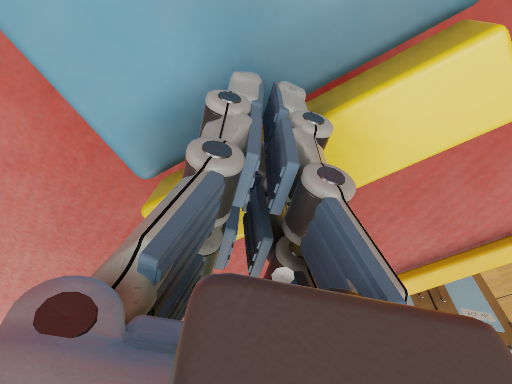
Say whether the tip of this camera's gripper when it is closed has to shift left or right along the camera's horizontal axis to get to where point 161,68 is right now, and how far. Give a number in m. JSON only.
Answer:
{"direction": "left", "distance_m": 0.045}

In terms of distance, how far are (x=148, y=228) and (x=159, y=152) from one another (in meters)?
0.15

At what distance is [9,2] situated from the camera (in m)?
0.17

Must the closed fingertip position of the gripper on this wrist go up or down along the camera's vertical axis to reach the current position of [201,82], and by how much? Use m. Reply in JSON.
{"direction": "up", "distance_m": 0.037}

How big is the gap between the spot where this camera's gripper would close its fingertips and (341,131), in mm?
41

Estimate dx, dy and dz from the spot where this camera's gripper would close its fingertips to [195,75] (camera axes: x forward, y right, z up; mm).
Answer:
(34, -29, 40)

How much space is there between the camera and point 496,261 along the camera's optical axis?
0.35m

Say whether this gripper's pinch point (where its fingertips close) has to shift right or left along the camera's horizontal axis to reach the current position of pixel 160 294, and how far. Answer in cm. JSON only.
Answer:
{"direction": "left", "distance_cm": 1.7}

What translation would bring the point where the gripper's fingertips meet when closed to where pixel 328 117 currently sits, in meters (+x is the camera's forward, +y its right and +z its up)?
(0.012, 0.032, 0.016)

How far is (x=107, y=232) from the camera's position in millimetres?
354

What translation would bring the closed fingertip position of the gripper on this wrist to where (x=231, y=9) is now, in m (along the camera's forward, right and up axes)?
(0.016, -0.010, 0.064)

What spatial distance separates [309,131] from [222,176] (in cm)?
4.4

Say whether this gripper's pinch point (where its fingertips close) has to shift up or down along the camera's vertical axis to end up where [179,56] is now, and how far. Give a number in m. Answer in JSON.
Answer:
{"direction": "up", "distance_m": 0.048}

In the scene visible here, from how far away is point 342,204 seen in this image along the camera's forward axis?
9.2 centimetres

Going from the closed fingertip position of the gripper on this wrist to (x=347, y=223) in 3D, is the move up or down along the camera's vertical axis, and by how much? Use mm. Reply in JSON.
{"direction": "down", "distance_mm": 24}

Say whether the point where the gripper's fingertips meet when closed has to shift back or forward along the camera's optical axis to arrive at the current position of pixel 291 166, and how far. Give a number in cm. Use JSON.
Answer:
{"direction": "back", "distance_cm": 4.7}

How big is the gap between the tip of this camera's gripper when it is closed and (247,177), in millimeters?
47

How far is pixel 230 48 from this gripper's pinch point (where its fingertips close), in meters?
0.06

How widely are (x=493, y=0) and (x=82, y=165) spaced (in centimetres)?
31.6

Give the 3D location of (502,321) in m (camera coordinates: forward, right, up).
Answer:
(0.855, 0.561, -0.295)
